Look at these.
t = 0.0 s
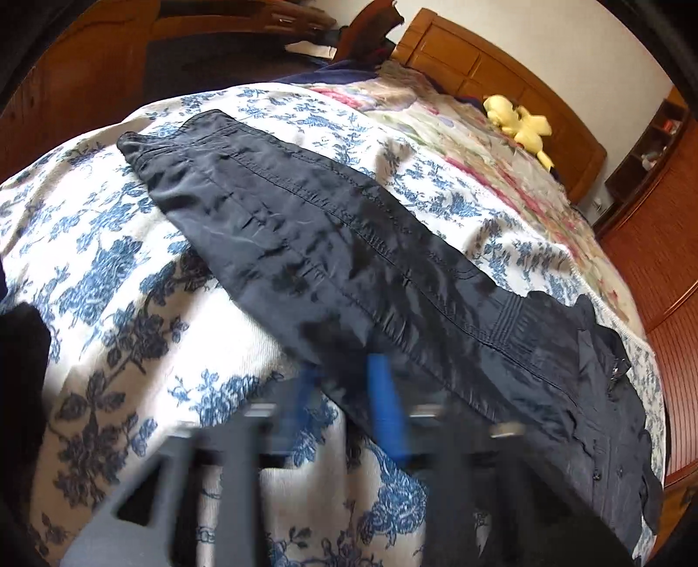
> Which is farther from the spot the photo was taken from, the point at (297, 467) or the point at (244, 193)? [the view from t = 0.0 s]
the point at (244, 193)
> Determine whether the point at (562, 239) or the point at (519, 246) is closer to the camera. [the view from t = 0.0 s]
the point at (519, 246)
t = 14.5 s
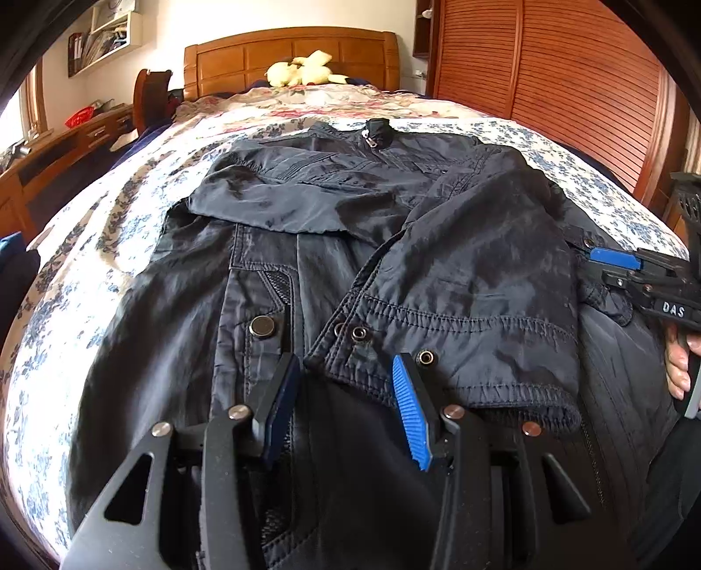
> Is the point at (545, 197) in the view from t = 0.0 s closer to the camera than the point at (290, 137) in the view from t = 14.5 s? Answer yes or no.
no
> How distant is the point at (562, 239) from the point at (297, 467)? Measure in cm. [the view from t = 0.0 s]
81.4 centimetres
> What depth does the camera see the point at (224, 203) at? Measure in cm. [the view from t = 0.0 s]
13.7 centimetres
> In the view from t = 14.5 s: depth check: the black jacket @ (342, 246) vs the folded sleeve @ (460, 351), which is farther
the black jacket
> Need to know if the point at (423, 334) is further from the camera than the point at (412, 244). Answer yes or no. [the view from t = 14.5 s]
no
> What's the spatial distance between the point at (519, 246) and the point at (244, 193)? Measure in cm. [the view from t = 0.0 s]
32.0 centimetres
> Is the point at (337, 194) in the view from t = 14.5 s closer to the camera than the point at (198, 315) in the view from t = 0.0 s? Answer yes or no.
no
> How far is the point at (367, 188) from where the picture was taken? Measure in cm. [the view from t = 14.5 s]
24.8 centimetres
